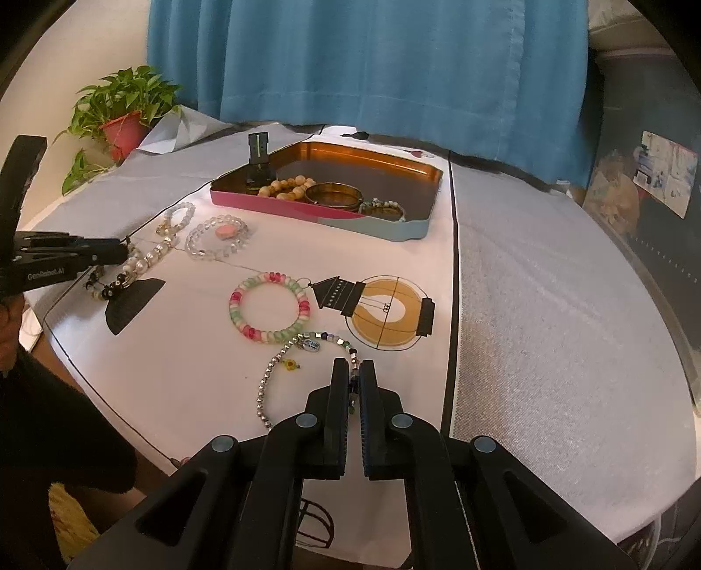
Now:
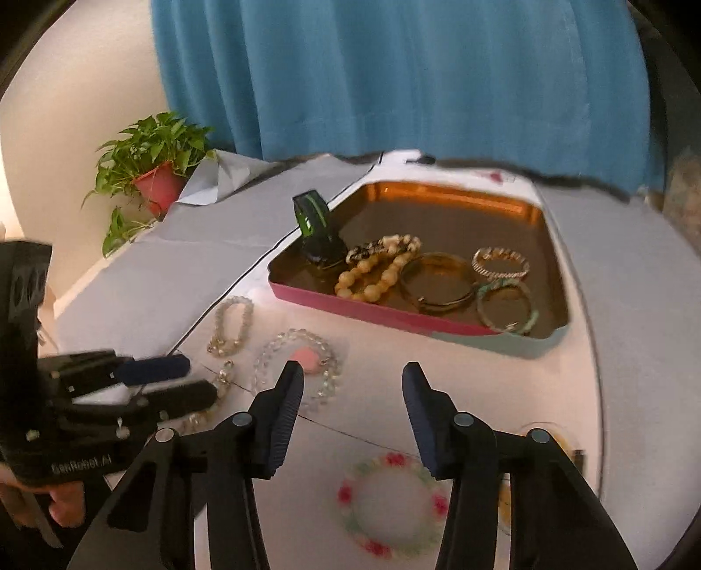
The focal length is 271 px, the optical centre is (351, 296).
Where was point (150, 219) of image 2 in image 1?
[109, 164]
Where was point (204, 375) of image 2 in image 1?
[150, 246]
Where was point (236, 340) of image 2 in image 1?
[179, 224]
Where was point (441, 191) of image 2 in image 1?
[361, 154]
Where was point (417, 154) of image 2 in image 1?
[354, 130]
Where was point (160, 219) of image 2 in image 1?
[119, 164]
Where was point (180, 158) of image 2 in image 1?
[149, 109]
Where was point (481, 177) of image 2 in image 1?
[404, 151]
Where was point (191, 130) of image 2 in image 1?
[163, 86]
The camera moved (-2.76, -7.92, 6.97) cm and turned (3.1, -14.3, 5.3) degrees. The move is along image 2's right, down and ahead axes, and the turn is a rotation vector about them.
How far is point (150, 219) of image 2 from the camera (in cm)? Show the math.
Same point in image 1: (109, 164)
Lens distortion: too large to triangulate
Estimated depth ≈ 63.9 cm
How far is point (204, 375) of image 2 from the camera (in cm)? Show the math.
Same point in image 1: (150, 246)
Lens distortion: too large to triangulate
Estimated depth ≈ 17.4 cm
